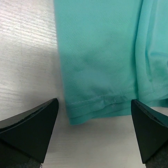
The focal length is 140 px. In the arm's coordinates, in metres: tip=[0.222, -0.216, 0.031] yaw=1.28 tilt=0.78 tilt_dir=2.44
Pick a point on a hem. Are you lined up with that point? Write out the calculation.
Hem: at (89, 109)
Spot straight below the gripper: (91, 98)
Error right in the image ≈ -0.002 m
Error up in the image ≈ -0.013 m
Image right, in the arm's axes = (cos(yaw), sin(yaw)) = (cos(1.28), sin(1.28)) = (0.287, 0.958)
Image up, in the arm's axes = (-sin(yaw), cos(yaw)) = (-0.958, 0.287)
Move = error right * image right + error up * image up = -0.002 * (0.287, 0.958) + (-0.013) * (-0.958, 0.287) = (0.012, -0.006) m
Target = tip + move = (0.222, -0.216) + (0.012, -0.006) = (0.234, -0.222) m
Distance to move = sqrt(0.012^2 + (-0.006)^2) = 0.013 m
Lined up (within 0.02 m)? 0.013 < 0.02, so yes
